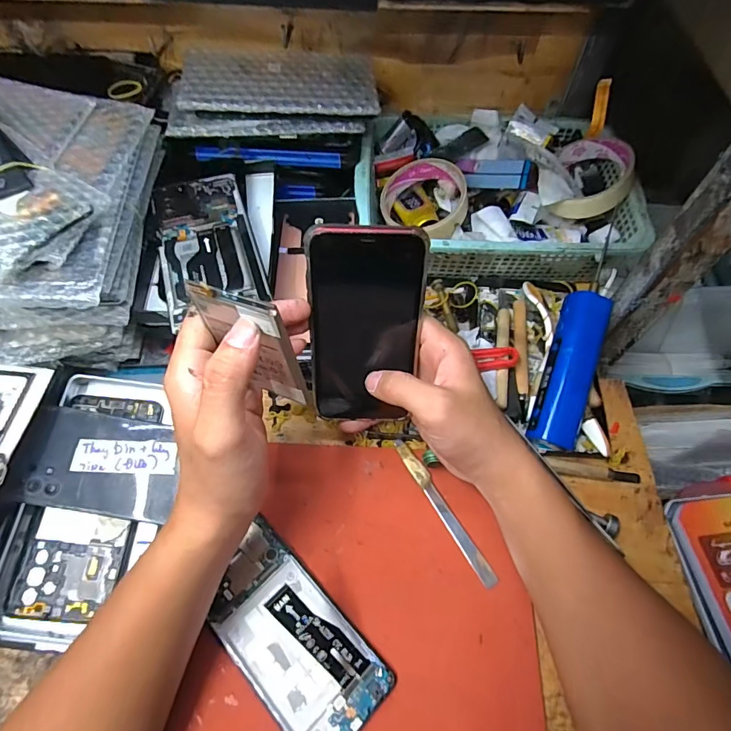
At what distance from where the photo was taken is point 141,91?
39.5cm

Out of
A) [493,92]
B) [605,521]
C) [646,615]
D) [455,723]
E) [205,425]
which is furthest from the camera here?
[493,92]

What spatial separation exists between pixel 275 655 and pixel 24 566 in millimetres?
187

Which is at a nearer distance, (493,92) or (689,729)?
(689,729)

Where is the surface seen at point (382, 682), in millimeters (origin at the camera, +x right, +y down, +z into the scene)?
(11, 205, 281)

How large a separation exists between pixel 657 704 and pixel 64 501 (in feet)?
1.276

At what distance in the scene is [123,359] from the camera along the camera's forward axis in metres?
0.381

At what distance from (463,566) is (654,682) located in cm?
12.4

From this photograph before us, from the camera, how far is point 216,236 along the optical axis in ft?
1.200

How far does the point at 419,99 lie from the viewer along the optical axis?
465 millimetres

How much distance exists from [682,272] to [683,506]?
19.4cm

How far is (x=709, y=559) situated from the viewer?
335mm

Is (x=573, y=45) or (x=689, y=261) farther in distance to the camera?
(x=573, y=45)

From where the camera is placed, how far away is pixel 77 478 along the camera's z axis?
0.321 meters

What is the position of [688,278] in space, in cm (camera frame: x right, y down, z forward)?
(22.6, -6.1, 30.7)

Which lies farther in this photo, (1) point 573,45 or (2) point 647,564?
(1) point 573,45

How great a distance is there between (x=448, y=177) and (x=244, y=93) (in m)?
0.203

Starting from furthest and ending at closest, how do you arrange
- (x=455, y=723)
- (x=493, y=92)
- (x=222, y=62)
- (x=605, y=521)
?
1. (x=493, y=92)
2. (x=222, y=62)
3. (x=605, y=521)
4. (x=455, y=723)

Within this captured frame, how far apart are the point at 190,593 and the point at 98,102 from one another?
0.375 metres

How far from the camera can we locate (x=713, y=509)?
1.148ft

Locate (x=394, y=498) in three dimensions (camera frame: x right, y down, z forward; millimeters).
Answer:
(24, 106, 349)

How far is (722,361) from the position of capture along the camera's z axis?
52.2cm

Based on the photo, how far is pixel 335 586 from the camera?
12.47 inches
